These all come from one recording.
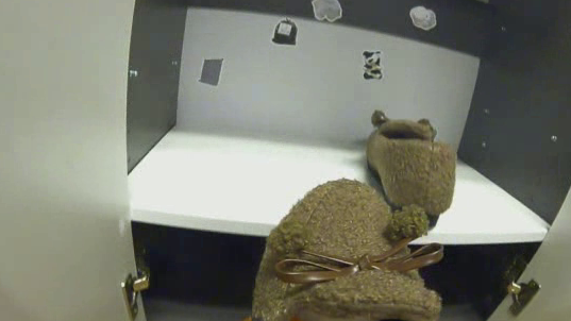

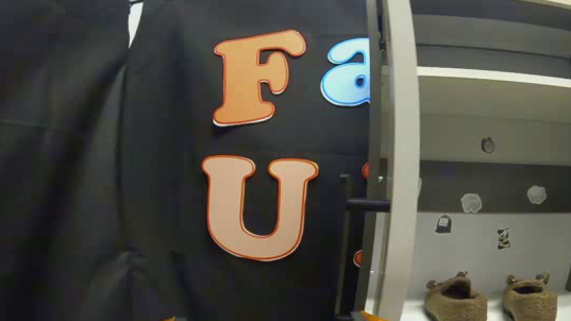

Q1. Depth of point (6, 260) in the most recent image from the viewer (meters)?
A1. 0.492

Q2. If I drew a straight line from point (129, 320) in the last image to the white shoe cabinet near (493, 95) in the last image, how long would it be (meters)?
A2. 0.998

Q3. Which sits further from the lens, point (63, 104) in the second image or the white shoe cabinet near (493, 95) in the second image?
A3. point (63, 104) in the second image

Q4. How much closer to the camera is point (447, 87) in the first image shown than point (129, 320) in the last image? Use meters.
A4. 0.220

